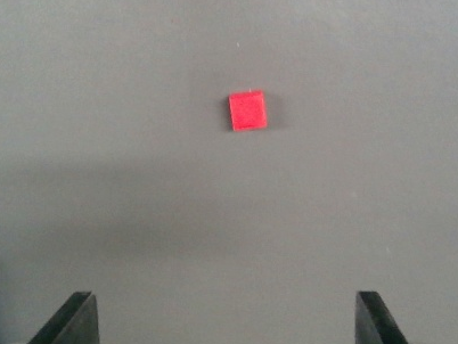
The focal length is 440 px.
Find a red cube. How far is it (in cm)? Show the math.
Location: (247, 105)
Edges: (246, 93), (250, 129)
Span in pixels = sqrt((250 - 246)**2 + (129 - 93)**2) = 36 px
True span ~ 4.0 cm
Distance = focal length * true span / span in pixels = 440 * 4.0 / 36 = 48.9 cm
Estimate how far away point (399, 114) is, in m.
0.509
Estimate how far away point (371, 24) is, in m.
0.486
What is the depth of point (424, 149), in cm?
51.9
